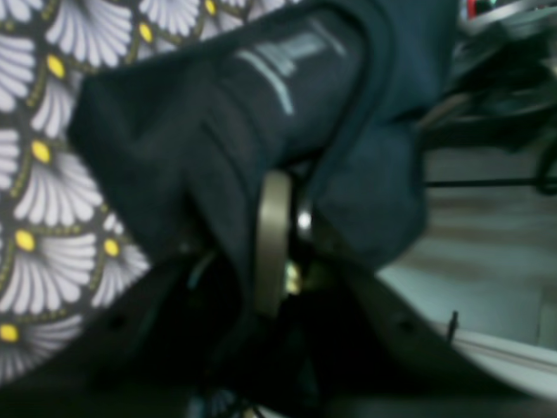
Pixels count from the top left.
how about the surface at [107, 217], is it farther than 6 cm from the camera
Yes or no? Yes
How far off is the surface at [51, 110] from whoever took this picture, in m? 0.105 m
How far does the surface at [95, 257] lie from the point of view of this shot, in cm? 11.7 cm
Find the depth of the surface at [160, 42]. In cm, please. 13.5 cm
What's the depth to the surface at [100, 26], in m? 0.117 m
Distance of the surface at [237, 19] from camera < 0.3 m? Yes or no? Yes
